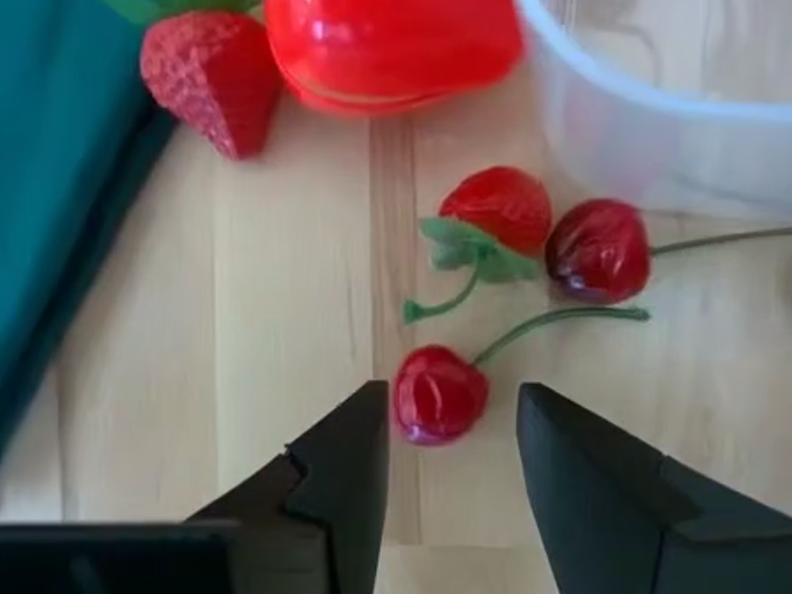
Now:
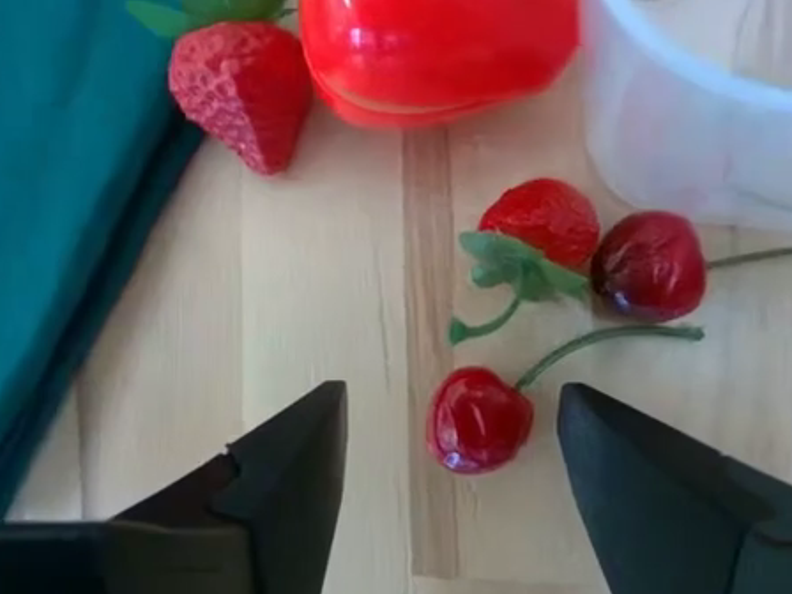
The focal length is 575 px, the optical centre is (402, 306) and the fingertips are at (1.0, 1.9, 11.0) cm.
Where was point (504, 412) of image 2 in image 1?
[461, 387]
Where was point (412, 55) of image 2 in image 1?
[373, 48]
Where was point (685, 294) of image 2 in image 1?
[629, 278]
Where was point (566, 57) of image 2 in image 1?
[516, 54]
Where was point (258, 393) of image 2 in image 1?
[231, 372]
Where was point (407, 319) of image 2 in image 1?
[372, 298]
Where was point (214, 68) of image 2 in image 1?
[184, 56]
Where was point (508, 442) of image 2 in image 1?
[464, 416]
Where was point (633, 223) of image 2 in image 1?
[583, 211]
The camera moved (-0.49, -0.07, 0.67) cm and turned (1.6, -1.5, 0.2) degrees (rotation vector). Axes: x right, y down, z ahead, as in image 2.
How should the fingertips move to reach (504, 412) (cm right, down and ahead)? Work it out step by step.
Match in image 1: (461, 387)
Lens distortion: small
Corrected for the turn = (461, 387) rotated by (-1.6, 1.5, -0.2) degrees = (477, 403)
Disparity in x = 477 - 504 = -27 px
Pixels from centre = 477 - 402 = 75 px
Depth = (focal length · move right - pixels from centre · move ahead) / disparity = (575 · (-0.49) - 75 · 0.67) / (-27) = (-281.75 - 50.25) / (-27) = -332 / (-27) = 12.3 cm
Right of the camera = (x - centre x) · depth / focal length = (504 - 402) · 12.3 / 575 = 2.2 cm
Down from the camera = (y - centre y) · depth / focal length = (412 - 306) · 12.3 / 575 = 2.3 cm
From the fingertips = (right, down, depth) - fingertips = (2.2, 2.3, 12.3) - (1.0, 1.9, 11.0) = (1.2, 0.4, 1.3) cm
Is that point where the fingertips would close? maybe
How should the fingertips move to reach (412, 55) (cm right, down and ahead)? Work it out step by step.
Match in image 1: (373, 48)
Lens distortion: small
Corrected for the turn = (373, 48) rotated by (-1.6, 1.5, -0.2) degrees = (387, 67)
Disparity in x = 387 - 412 = -25 px
Pixels from centre = 387 - 402 = -15 px
Depth = (focal length · move right - pixels from centre · move ahead) / disparity = (575 · (-0.49) - (-15) · 0.67) / (-25) = (-281.75 - (-10.05)) / (-25) = -271.7 / (-25) = 10.9 cm
Right of the camera = (x - centre x) · depth / focal length = (412 - 402) · 10.9 / 575 = 0.2 cm
Down from the camera = (y - centre y) · depth / focal length = (55 - 306) · 10.9 / 575 = -4.8 cm
From the fingertips = (right, down, depth) - fingertips = (0.2, -4.8, 10.9) - (1.0, 1.9, 11.0) = (-0.8, -6.7, -0.1) cm
Is that point where the fingertips would close? no
